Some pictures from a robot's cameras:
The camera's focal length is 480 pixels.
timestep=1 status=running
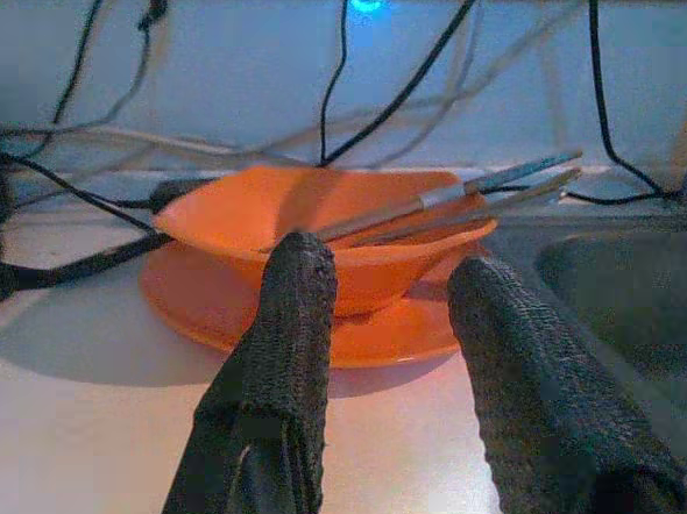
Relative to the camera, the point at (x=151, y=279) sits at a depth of 298 mm.
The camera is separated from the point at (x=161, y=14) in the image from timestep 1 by 362 mm.
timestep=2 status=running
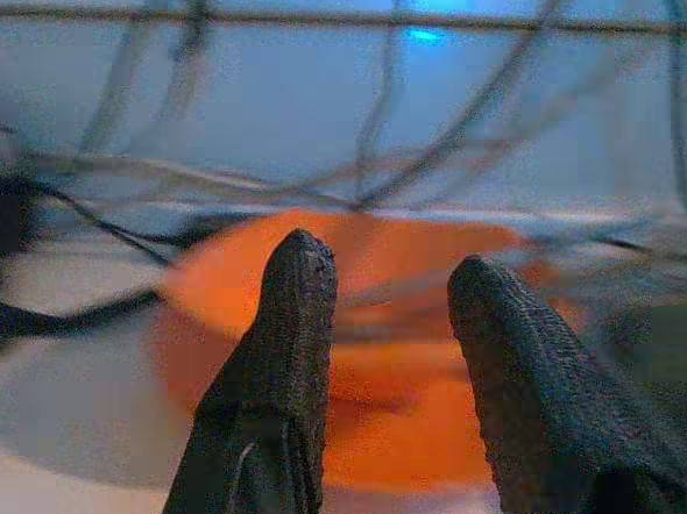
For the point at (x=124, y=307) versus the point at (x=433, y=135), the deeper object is the point at (x=433, y=135).
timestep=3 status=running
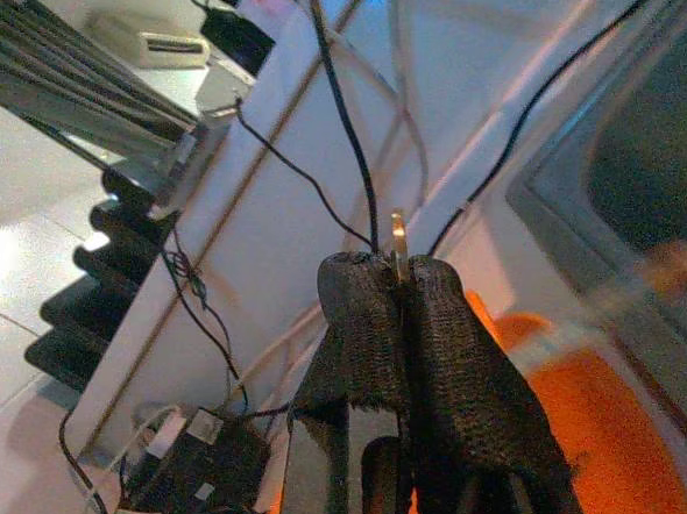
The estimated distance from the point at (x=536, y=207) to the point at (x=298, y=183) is 232 mm.
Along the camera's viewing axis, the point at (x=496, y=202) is 414 mm out.
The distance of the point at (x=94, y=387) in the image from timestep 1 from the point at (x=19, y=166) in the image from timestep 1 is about 326 mm.
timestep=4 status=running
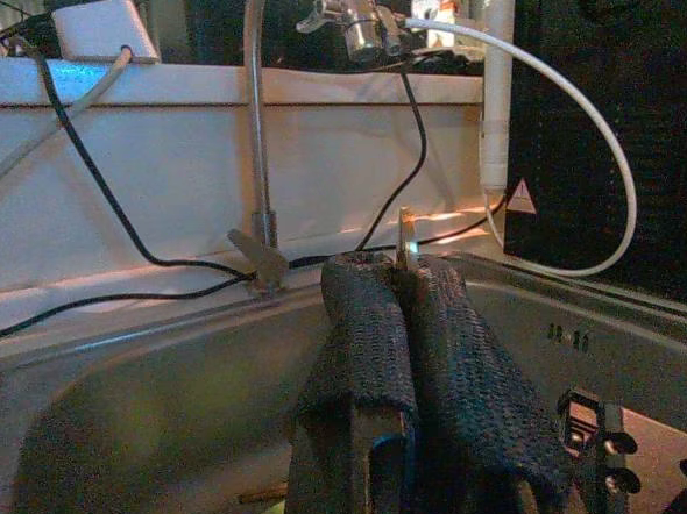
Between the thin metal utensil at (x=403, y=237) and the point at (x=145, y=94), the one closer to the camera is the thin metal utensil at (x=403, y=237).
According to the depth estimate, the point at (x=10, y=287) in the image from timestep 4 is 447 mm from the camera.
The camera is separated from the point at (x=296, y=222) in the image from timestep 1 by 356 mm.
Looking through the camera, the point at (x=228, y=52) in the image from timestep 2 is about 395 mm away.
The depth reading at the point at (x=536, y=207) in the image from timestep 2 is 448 mm.
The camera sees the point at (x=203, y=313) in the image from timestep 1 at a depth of 263 mm.
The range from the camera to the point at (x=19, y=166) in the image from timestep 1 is 452 mm.
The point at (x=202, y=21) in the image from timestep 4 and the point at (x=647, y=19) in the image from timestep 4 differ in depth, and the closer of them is the point at (x=647, y=19) in the image from timestep 4.
